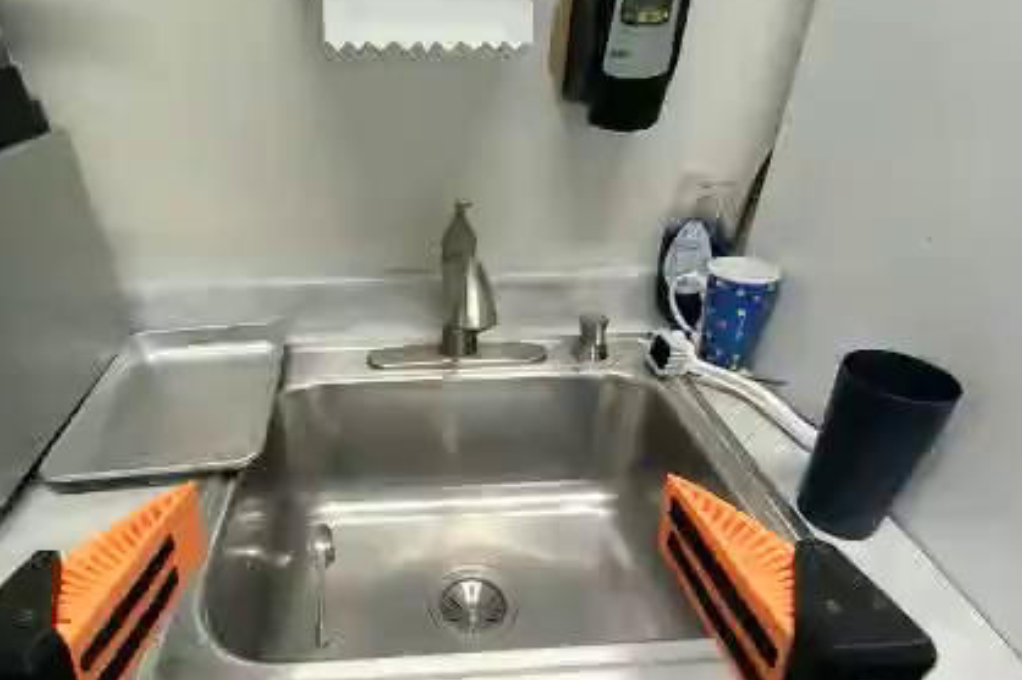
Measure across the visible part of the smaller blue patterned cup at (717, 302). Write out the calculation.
Physical size ~ 13.5 cm
Edge pixels: (697, 352), (737, 257)
Apparent size = sqrt((737 - 697)**2 + (352 - 257)**2) = 103 px
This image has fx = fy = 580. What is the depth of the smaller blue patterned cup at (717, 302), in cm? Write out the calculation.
Distance = focal length * physical size / apparent size = 580 * 13.5 / 103 = 76.0 cm
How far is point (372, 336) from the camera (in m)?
0.904
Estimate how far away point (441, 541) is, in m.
0.830
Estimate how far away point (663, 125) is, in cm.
80.2
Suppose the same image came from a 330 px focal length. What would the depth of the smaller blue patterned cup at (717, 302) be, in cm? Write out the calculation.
Distance = focal length * physical size / apparent size = 330 * 13.5 / 103 = 43.3 cm
